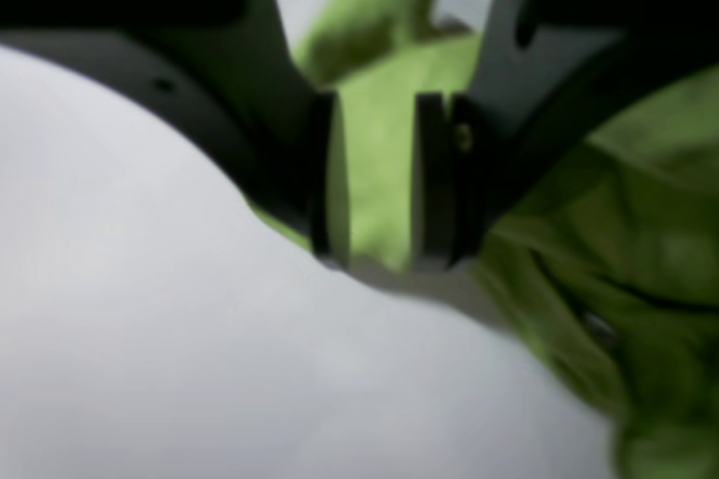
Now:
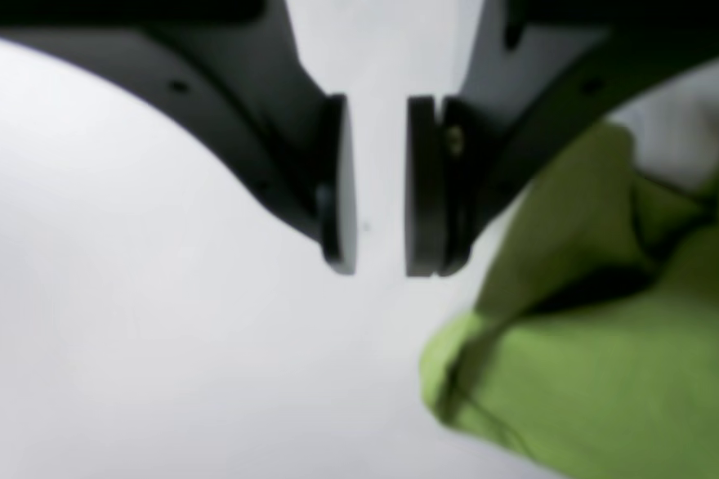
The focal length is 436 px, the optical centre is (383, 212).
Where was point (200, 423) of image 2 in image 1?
[48, 167]
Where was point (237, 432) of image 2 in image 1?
[78, 182]
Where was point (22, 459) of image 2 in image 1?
out of view
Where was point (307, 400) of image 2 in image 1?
[145, 170]
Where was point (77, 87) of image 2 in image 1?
out of view
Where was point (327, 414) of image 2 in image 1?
[160, 185]
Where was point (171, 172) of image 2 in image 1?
out of view
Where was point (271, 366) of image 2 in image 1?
[117, 135]
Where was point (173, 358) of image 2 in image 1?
[33, 108]
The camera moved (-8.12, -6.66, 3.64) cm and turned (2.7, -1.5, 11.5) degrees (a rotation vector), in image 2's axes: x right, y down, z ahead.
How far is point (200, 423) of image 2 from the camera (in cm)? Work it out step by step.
Same point in image 1: (48, 167)
Lens distortion: small
With the camera's turn undone = (48, 167) rotated by (-2.7, 1.5, -11.5) degrees = (66, 253)
Disparity in y = 253 - 423 = -170 px
Pixels from centre = 253 - 212 = 41 px
Depth = (focal length × move down - pixels from centre × move ahead) / disparity = (436 × (-6.66) - 41 × 3.64) / (-170) = (-2903.76 - 149.24) / (-170) = -3053 / (-170) = 18.0 cm
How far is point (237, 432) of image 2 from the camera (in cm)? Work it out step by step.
Same point in image 1: (78, 182)
Lens distortion: small
With the camera's turn undone = (78, 182) rotated by (-2.7, 1.5, -11.5) degrees = (96, 262)
Disparity in y = 262 - 432 = -170 px
Pixels from centre = 262 - 212 = 50 px
Depth = (focal length × move down - pixels from centre × move ahead) / disparity = (436 × (-6.66) - 50 × 3.64) / (-170) = (-2903.76 - 182) / (-170) = -3085.76 / (-170) = 18.2 cm
